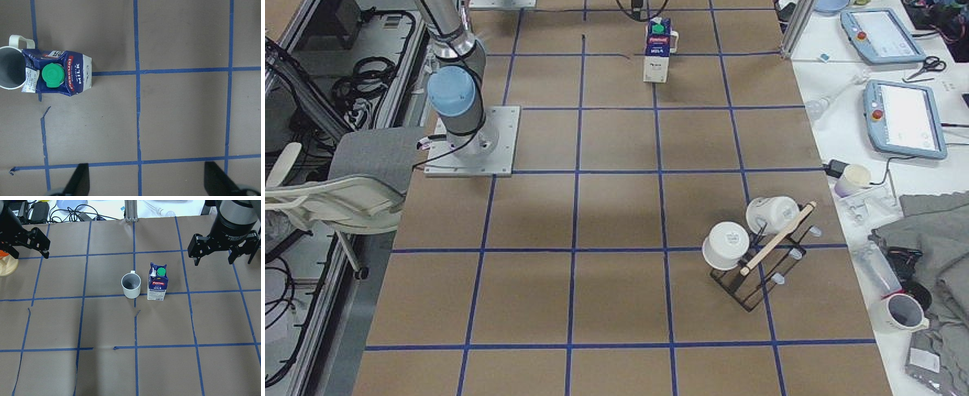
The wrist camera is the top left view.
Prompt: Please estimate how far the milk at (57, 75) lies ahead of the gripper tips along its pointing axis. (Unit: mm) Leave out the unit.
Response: 128

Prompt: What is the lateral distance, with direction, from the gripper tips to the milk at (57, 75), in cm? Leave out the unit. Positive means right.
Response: -12.2

